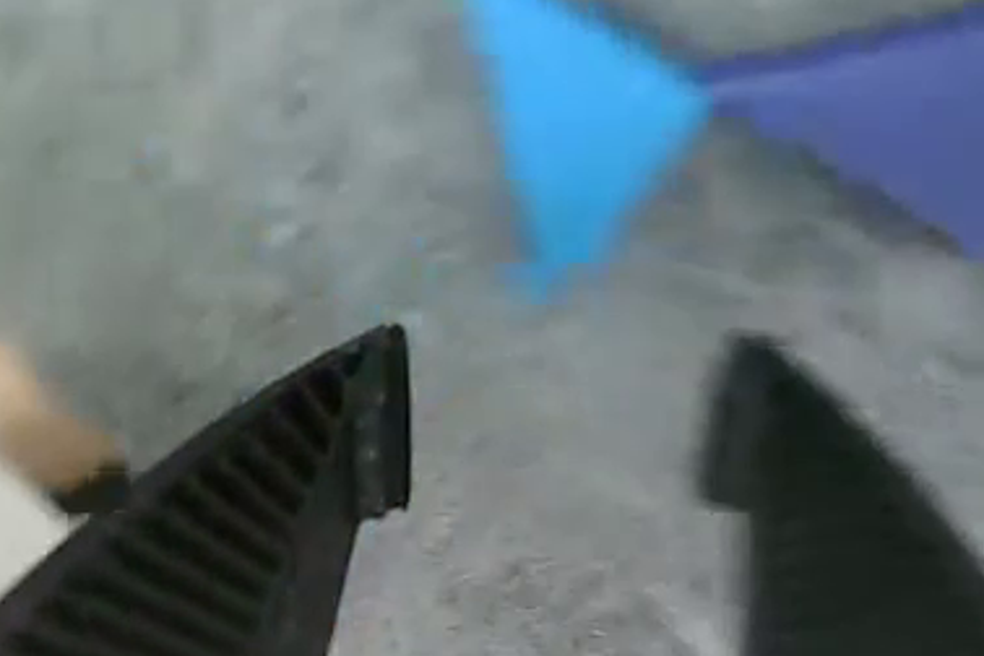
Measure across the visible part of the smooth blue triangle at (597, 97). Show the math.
True size ~ 2.5 cm
Edges: (495, 123), (690, 75)
Apparent size = sqrt((690 - 495)**2 + (123 - 75)**2) = 201 px
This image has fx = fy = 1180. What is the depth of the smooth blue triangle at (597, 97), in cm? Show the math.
Depth = focal length * true size / apparent size = 1180 * 2.5 / 201 = 14.7 cm
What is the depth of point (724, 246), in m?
0.161
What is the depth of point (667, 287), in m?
0.164
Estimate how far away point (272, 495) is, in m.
0.103
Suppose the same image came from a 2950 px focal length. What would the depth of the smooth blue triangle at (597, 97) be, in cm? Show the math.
Depth = focal length * true size / apparent size = 2950 * 2.5 / 201 = 36.7 cm
